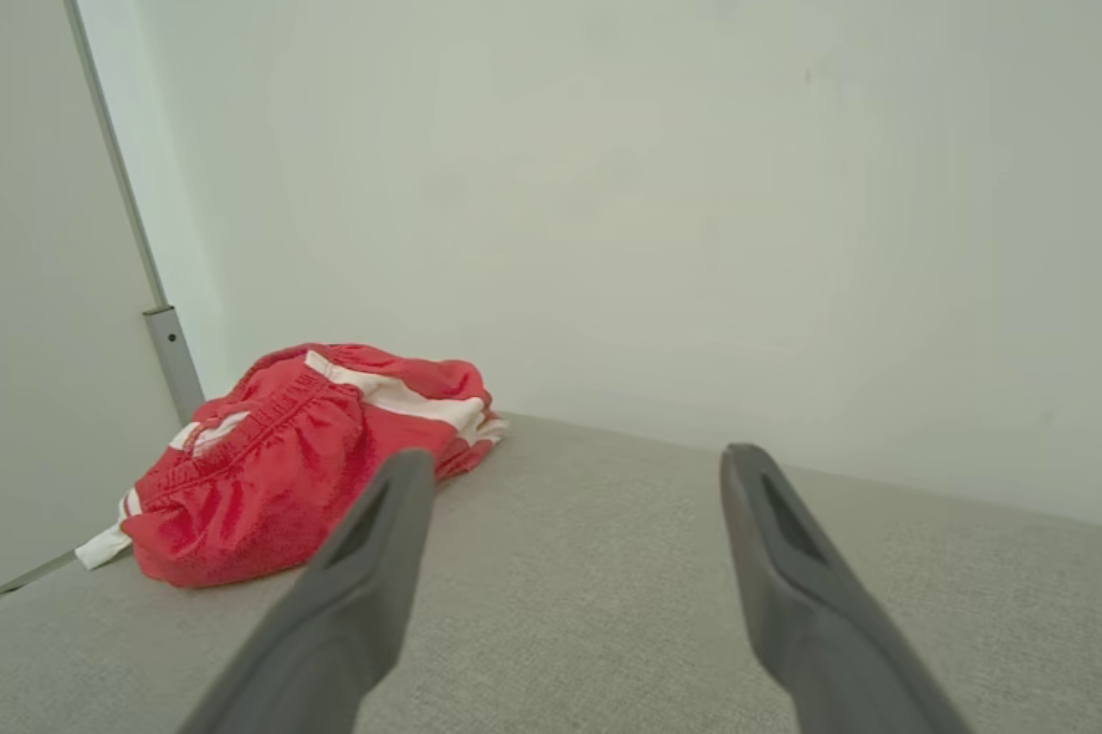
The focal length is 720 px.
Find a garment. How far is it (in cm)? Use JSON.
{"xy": [230, 512], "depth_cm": 38.1}
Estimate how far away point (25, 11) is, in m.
0.894
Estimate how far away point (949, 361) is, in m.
0.523
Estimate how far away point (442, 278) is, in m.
0.809
